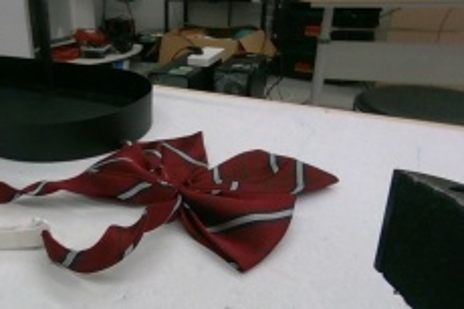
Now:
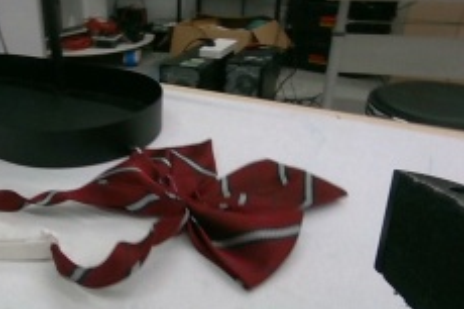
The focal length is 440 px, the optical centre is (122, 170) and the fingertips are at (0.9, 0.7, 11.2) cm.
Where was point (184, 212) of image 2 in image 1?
[176, 199]
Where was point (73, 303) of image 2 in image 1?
[65, 289]
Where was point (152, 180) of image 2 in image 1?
[143, 169]
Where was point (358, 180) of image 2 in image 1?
[348, 168]
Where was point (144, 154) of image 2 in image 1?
[135, 146]
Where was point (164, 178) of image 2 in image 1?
[156, 168]
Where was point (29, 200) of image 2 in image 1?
[20, 191]
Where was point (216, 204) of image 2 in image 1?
[209, 191]
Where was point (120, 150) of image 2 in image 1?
[110, 144]
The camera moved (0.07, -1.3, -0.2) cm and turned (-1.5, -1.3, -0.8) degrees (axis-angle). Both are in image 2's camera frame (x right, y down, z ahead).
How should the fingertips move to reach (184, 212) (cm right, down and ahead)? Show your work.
In image 1: (176, 199)
Lens distortion: small
Corrected for the turn = (176, 199) rotated by (1.5, 1.3, 0.8) degrees = (186, 188)
Parallax in y = 188 - 212 = -24 px
Pixels from centre = 188 - 170 = 18 px
Depth = (focal length * move down - pixels from centre * move ahead) / parallax = (440 * (-1.3) - 18 * (-0.2)) / (-24) = (-572 - (-3.6)) / (-24) = -568.4 / (-24) = 23.7 cm
Right of the camera = (x - centre x) * depth / focal length = (184 - 122) * 23.7 / 440 = 3.3 cm
Down from the camera = (y - centre y) * depth / focal length = (212 - 170) * 23.7 / 440 = 2.3 cm
Offset = (right, down, depth) - fingertips = (3.3, 2.3, 23.7) - (0.9, 0.7, 11.2) = (2.4, 1.6, 12.5) cm
If I closed now, would that point be between the fingertips? no
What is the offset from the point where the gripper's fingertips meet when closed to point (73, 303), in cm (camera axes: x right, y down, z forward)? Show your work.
In image 1: (65, 289)
Lens distortion: small
Corrected for the turn = (65, 289) rotated by (1.5, 1.3, 0.8) degrees = (74, 276)
Parallax in y = 276 - 303 = -27 px
Pixels from centre = 276 - 170 = 106 px
Depth = (focal length * move down - pixels from centre * move ahead) / parallax = (440 * (-1.3) - 106 * (-0.2)) / (-27) = (-572 - (-21.2)) / (-27) = -550.8 / (-27) = 20.4 cm
Right of the camera = (x - centre x) * depth / focal length = (73 - 122) * 20.4 / 440 = -2.3 cm
Down from the camera = (y - centre y) * depth / focal length = (303 - 170) * 20.4 / 440 = 6.2 cm
Offset = (right, down, depth) - fingertips = (-2.3, 6.2, 20.4) - (0.9, 0.7, 11.2) = (-3.2, 5.5, 9.2) cm
If I closed now, would that point be between the fingertips? no
